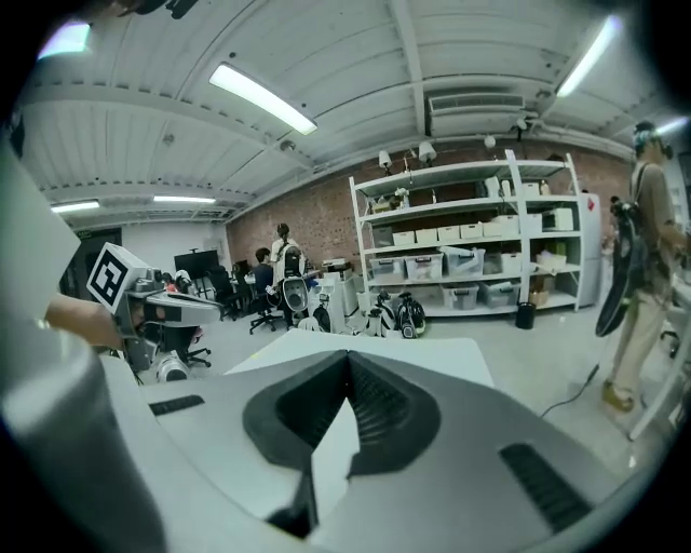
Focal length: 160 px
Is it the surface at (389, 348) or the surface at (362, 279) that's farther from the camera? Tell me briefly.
The surface at (362, 279), I'd say.
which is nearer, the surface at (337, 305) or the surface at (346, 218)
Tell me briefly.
Should be the surface at (337, 305).
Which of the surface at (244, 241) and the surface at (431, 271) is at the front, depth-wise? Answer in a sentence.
The surface at (431, 271) is nearer the lens.
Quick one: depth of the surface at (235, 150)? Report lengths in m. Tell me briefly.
1.89 m, roughly.
